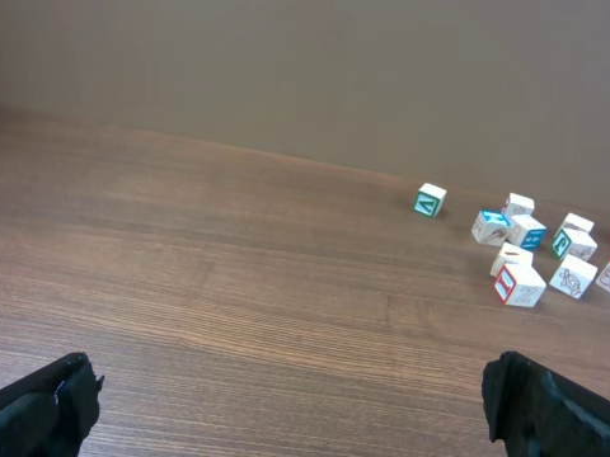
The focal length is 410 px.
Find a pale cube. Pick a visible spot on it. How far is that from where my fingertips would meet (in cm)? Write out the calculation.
Where the fingertips would meet: at (292, 375), depth ~ 9.5 cm
Pale cube: at (520, 284), depth ~ 38.7 cm
Forward = object depth - fingertip depth = 38.7 - 9.5 = 29.2 cm
Right of the fingertips ~ 21.2 cm
Down from the fingertips ~ 1.9 cm
Straight-line distance = sqrt(forward**2 + right**2 + down**2) = sqrt(29.2**2 + 21.2**2 + 1.9**2) = 36.1 cm
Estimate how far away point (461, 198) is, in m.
0.589
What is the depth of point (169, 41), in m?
0.548
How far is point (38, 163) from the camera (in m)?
0.491
